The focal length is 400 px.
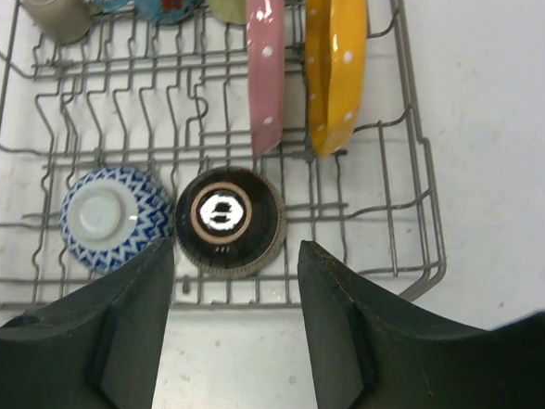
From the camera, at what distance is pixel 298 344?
39.0 centimetres

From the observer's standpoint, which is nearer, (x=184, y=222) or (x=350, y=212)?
(x=184, y=222)

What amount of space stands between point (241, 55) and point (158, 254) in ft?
1.290

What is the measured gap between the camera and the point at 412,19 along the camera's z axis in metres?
0.468

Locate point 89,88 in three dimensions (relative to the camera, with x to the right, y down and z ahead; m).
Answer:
(-0.218, -0.138, 0.460)

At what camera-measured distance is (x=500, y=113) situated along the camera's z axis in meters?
0.438

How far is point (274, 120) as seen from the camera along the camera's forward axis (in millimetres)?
310

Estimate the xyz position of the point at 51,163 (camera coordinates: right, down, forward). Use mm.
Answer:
(-251, -46, 437)

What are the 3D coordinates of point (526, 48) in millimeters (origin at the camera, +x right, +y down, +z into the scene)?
(277, -171, 454)

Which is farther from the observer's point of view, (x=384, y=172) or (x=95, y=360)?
(x=384, y=172)

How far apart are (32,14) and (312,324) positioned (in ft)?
1.580

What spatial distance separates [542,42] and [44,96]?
571mm

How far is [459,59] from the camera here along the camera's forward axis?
0.454 metres

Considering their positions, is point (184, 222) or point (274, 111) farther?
point (184, 222)

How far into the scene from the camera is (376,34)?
1.481ft

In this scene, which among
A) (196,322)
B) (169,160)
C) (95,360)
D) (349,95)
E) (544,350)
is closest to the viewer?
(544,350)

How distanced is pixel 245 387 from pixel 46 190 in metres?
0.298

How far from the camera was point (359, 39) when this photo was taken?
27.3 cm

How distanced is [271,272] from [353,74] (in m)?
0.208

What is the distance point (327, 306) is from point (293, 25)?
0.436 metres

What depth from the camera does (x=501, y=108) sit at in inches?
17.30

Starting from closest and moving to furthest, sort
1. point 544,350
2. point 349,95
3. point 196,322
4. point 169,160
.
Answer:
point 544,350, point 349,95, point 196,322, point 169,160

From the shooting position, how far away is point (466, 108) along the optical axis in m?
0.441
